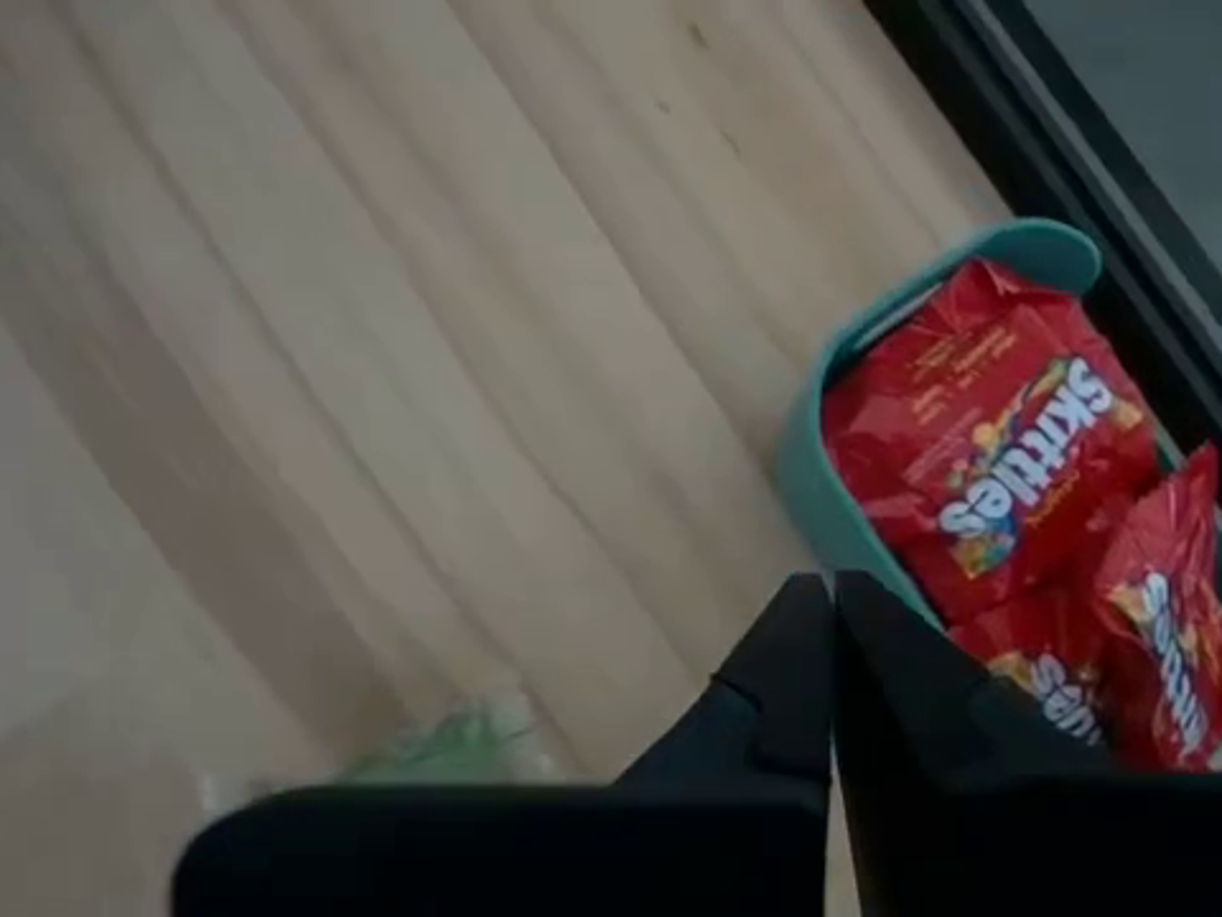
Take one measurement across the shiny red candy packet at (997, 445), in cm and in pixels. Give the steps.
True size ≈ 7.2 cm
Endpoints: (910, 319), (1073, 556)
Size in the image = sqrt((1073 - 910)^2 + (556 - 319)^2) = 288 px
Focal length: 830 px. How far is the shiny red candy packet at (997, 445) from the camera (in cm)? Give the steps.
Distance from the camera = focal length * true size / size in the image = 830 * 7.2 / 288 = 20.8 cm
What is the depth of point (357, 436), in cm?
21.7
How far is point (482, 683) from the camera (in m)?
0.21
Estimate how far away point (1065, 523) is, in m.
0.21
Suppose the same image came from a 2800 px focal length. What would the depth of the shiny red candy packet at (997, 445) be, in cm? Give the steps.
Distance from the camera = focal length * true size / size in the image = 2800 * 7.2 / 288 = 70.0 cm
